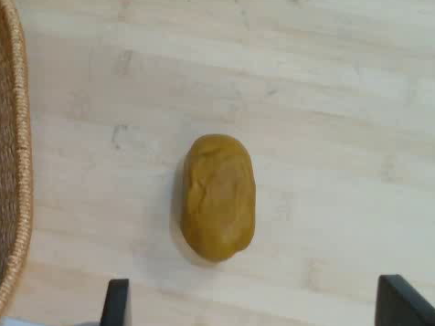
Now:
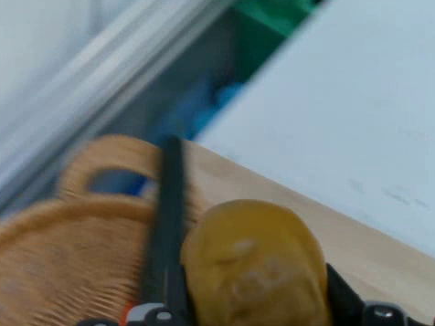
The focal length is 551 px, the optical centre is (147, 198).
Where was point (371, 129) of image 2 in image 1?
out of view
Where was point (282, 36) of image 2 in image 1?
out of view
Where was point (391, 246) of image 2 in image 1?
out of view
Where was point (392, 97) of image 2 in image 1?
out of view
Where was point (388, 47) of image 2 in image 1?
out of view
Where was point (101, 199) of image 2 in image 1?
out of view
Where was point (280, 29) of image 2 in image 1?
out of view
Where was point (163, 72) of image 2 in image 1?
out of view
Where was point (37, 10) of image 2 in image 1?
out of view
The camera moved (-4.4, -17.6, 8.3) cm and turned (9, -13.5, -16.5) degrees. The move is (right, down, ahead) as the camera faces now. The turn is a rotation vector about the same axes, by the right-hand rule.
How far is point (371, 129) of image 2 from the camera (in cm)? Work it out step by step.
In image 1: out of view, so can't triangulate
Depth ≈ 52.9 cm
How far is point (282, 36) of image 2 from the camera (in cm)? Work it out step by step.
In image 1: out of view, so can't triangulate
Depth ≈ 75.9 cm
